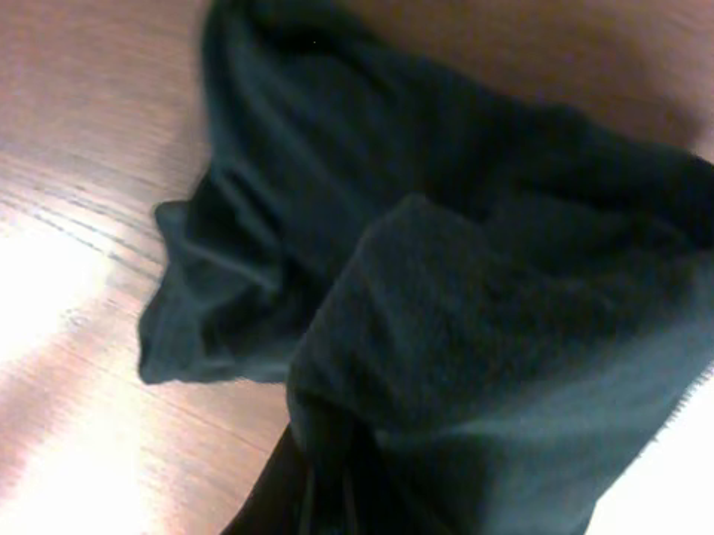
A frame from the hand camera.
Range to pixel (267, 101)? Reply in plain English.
About 181 mm from the camera.
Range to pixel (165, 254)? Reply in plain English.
About 220 mm from the camera.
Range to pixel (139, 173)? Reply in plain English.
About 221 mm from the camera.
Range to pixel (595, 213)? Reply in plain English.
About 154 mm from the camera.
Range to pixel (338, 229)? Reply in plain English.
About 186 mm from the camera.
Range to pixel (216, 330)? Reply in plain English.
About 209 mm from the camera.
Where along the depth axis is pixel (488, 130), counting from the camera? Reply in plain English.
Pixel (488, 130) sits about 167 mm away.
